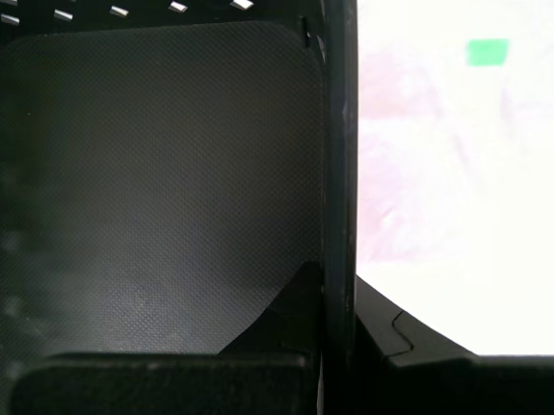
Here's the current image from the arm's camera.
Of the two, the spot at <411, 199> and the spot at <107, 254>, which is closest to the camera? Answer in JSON.
Answer:
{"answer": "spot at <107, 254>"}
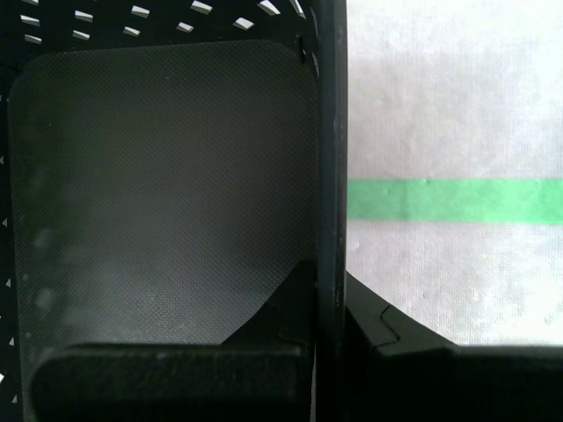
Of the two, the spot at <3, 321> and the spot at <431, 131>, which is closest to the camera? Answer in JSON.
Answer:
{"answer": "spot at <431, 131>"}
